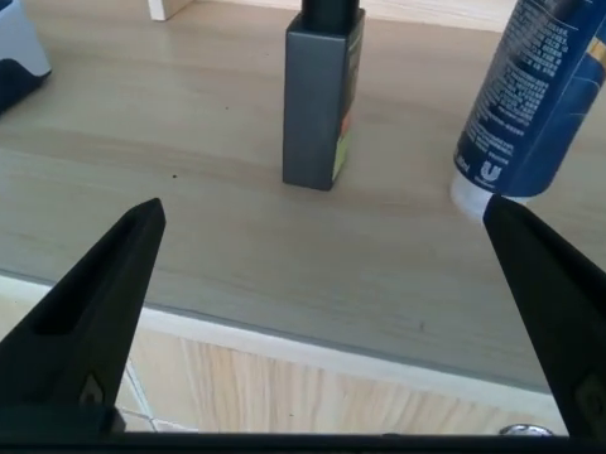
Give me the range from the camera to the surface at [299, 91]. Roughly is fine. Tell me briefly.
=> About 9 in.
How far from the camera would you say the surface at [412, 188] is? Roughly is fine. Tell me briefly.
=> I'd say 11 in.
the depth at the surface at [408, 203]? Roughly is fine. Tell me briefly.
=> Estimated at 11 in.
